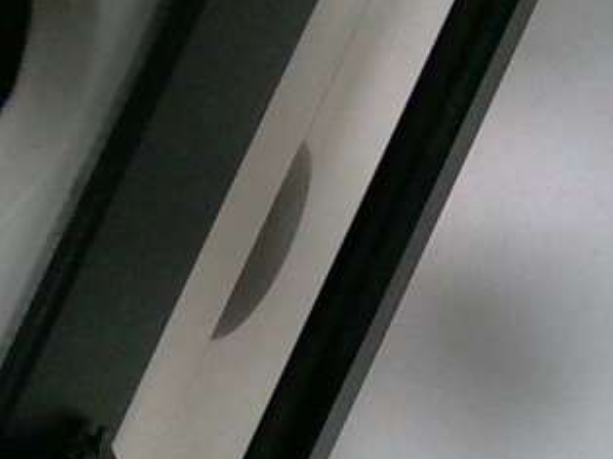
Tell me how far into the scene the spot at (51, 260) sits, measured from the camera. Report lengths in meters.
around 0.084 meters
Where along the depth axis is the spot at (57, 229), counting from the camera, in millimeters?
around 83 millimeters
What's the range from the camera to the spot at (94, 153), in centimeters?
around 8.3 centimeters
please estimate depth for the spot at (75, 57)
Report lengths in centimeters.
around 7.7 centimeters
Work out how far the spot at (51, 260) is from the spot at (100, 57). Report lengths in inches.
around 0.9 inches
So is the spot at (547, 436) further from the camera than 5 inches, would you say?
yes
